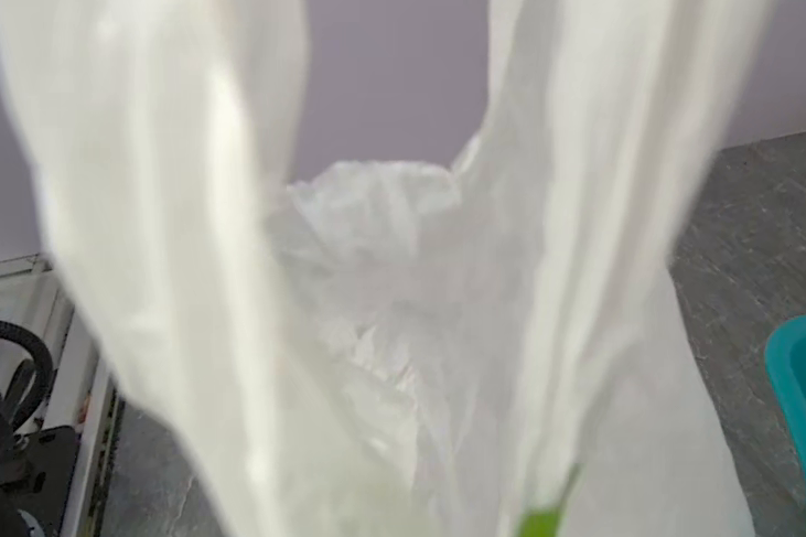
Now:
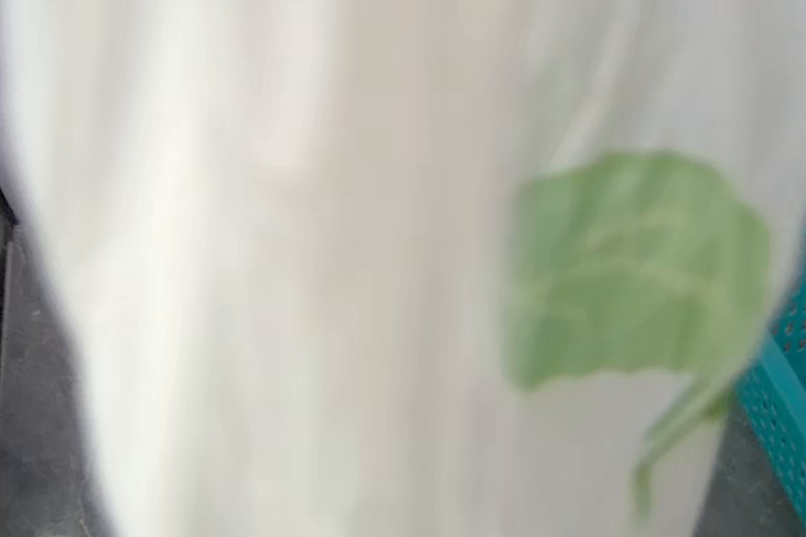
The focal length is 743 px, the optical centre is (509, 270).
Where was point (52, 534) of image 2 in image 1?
out of view
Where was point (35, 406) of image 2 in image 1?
[146, 442]
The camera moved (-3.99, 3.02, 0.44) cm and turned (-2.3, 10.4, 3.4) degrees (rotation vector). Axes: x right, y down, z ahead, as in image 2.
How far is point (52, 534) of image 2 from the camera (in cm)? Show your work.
Same point in image 1: out of view, so can't triangulate
Depth by eye ≈ 40.2 cm
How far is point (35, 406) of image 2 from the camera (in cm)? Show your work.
Same point in image 1: (146, 442)
Lens distortion: small, but non-square pixels can throw off triangulation
Depth by eye ≈ 46.2 cm
